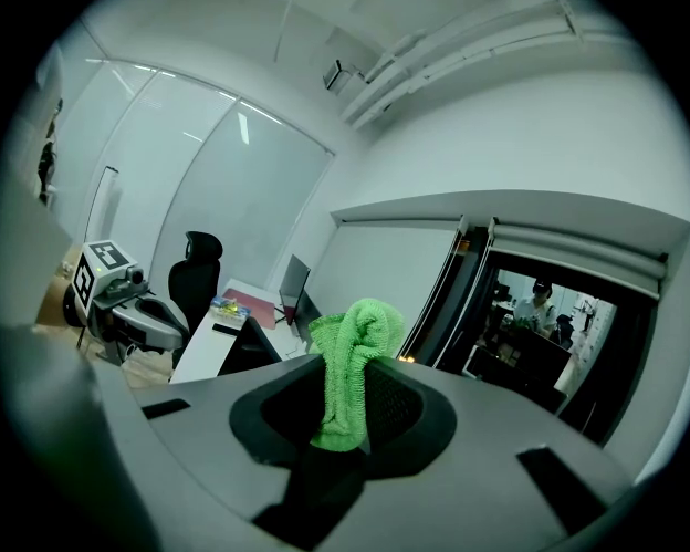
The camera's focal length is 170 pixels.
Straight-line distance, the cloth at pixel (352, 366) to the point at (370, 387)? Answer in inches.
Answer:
0.7 in
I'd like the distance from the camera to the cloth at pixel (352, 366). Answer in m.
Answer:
0.094 m
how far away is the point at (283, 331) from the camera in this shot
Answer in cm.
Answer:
104.5 cm
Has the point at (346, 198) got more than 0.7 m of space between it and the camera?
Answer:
Yes
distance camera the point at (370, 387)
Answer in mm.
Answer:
92 mm
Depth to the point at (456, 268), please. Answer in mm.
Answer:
678 mm
